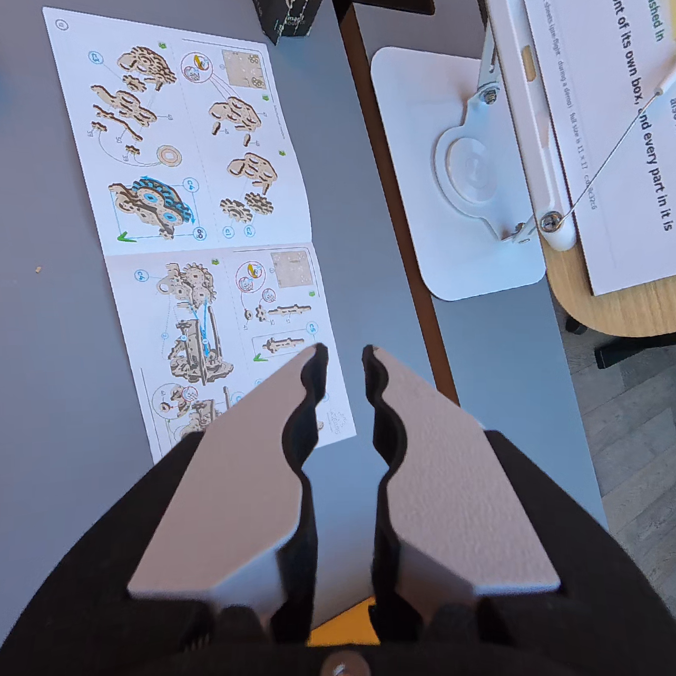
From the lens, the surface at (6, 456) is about 0.233 meters away.
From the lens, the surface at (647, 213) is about 0.230 meters away.
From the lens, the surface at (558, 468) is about 0.416 meters away.
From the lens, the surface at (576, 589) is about 0.058 meters away.
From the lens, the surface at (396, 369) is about 0.118 meters away.
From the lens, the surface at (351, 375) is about 0.333 meters away.
